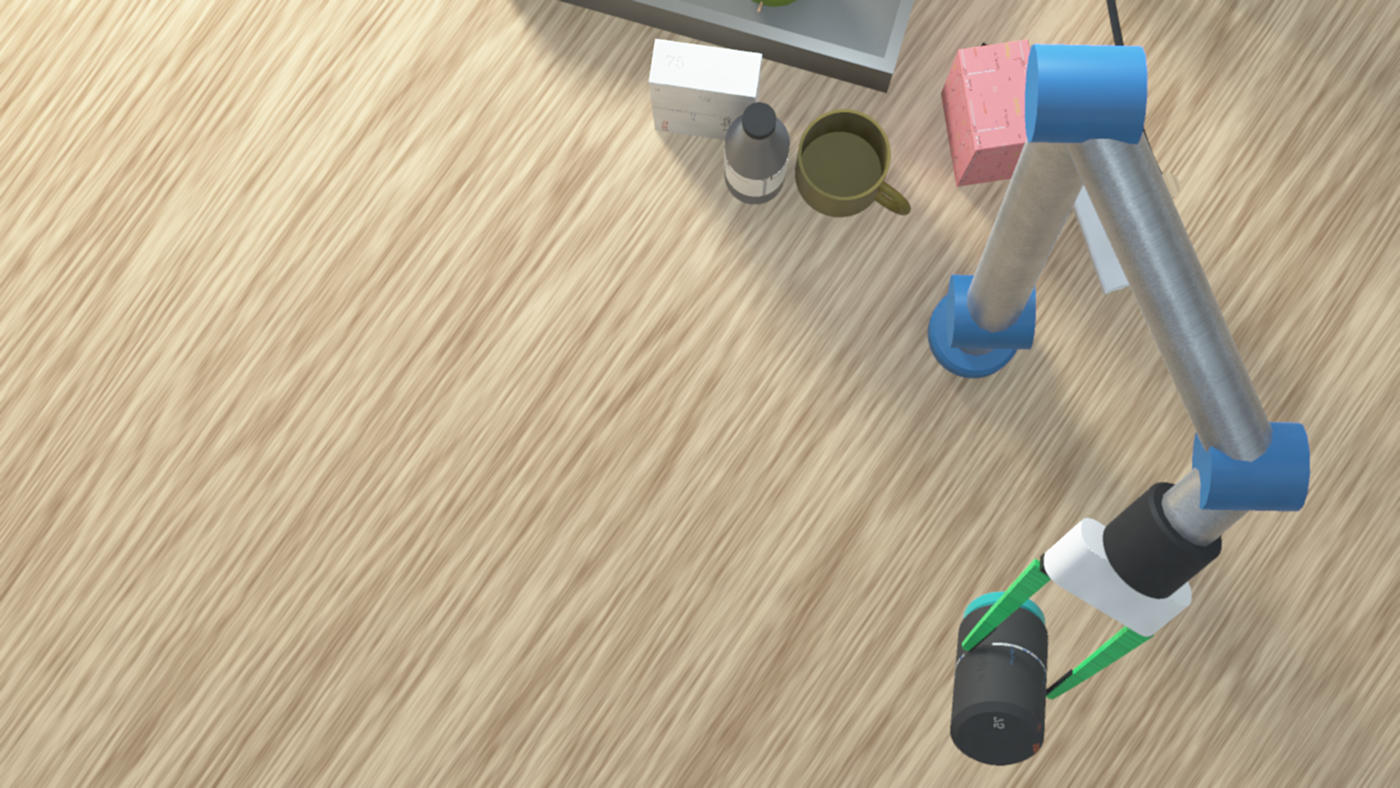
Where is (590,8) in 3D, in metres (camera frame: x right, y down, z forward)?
(-0.108, -0.382, 2.153)

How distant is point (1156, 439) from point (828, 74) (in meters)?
0.478

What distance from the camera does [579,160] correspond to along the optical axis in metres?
2.141

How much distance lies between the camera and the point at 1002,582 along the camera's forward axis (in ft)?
6.861

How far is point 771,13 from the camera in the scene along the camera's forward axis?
215.3cm

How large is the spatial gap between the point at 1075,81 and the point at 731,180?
2.177 ft

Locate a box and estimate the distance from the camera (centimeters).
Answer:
(986,111), 197.9 centimeters

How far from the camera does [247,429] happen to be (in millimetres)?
2113

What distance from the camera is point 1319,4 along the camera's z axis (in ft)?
7.063

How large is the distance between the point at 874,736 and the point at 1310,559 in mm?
453

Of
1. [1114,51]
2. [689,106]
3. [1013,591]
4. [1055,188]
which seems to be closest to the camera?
[1114,51]

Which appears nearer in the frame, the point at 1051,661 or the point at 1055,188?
the point at 1055,188

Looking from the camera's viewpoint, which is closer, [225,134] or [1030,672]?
[1030,672]

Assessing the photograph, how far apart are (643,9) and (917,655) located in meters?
0.675

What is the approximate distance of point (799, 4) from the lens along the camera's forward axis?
2.154 metres

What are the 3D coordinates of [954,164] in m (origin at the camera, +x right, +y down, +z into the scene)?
(0.248, -0.224, 2.124)

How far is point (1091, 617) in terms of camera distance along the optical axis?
2087mm

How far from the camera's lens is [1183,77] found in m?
2.145
